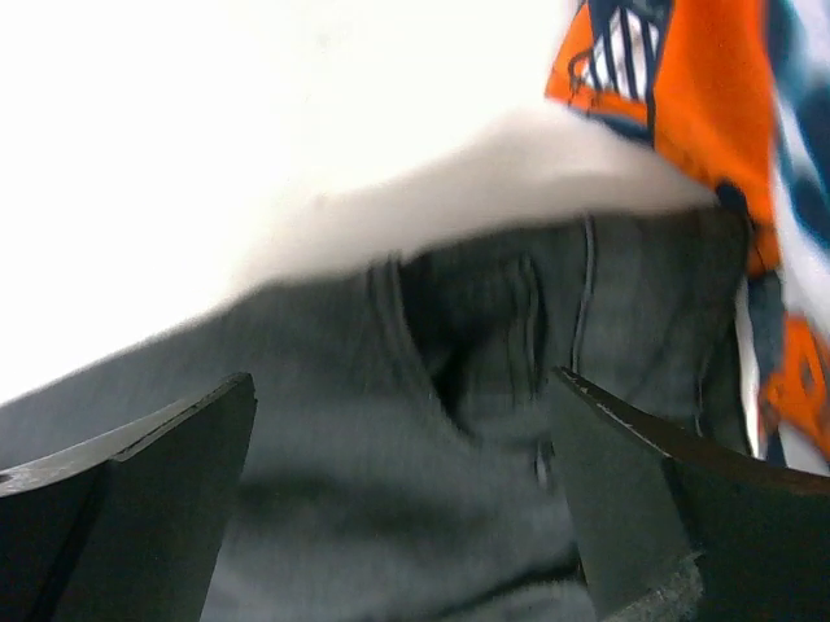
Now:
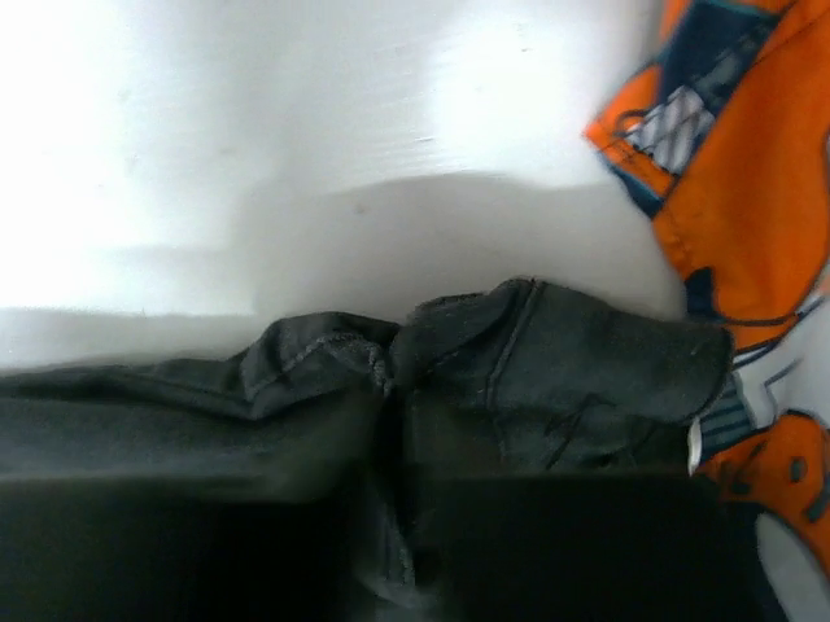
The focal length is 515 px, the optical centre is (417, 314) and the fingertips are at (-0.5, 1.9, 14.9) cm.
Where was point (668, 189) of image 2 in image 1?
[649, 114]
